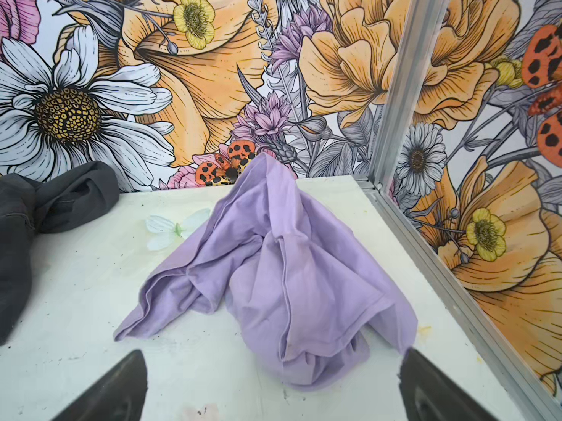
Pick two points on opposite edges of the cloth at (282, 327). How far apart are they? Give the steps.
True size ≈ 21.5 cm
Endpoints: (186, 240), (339, 378)
Size in the image = sqrt((339 - 186)^2 + (378 - 240)^2) = 206 px
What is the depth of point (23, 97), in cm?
39.7
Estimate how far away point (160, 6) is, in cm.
35.9
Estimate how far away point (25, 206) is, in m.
0.328
